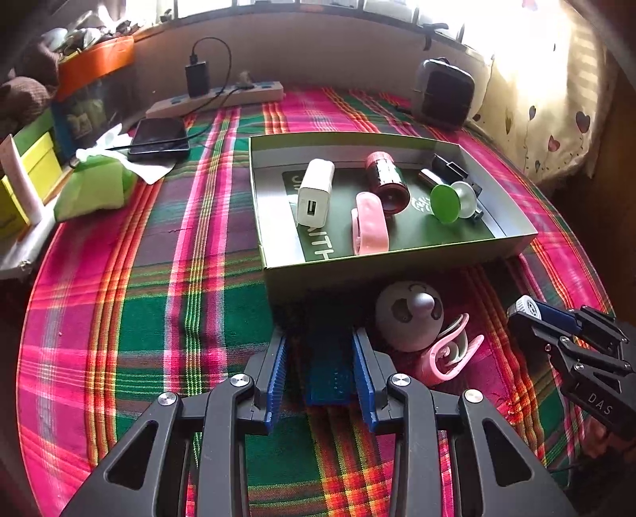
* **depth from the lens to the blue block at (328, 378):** 4 inches
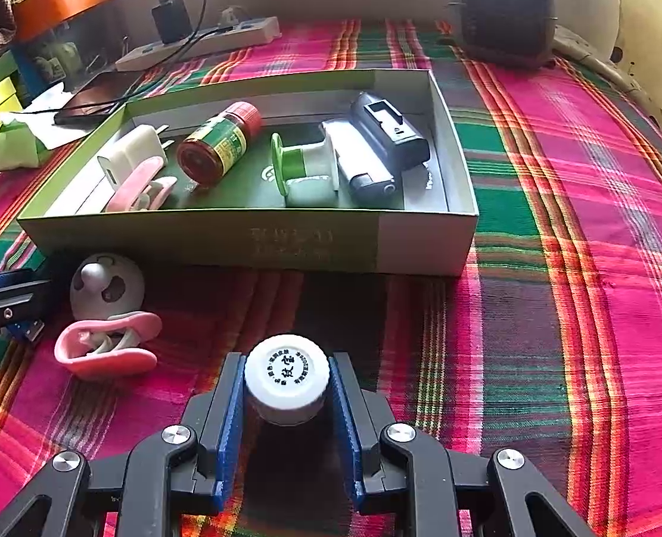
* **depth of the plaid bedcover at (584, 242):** 6 inches
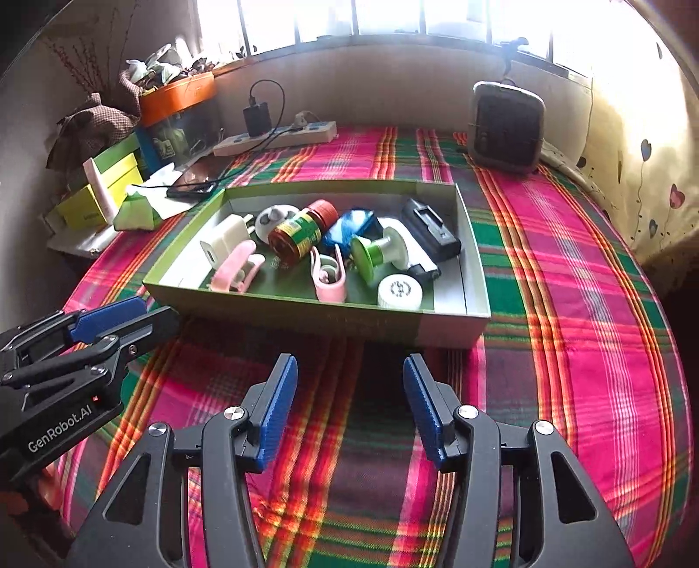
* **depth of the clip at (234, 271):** 7 inches
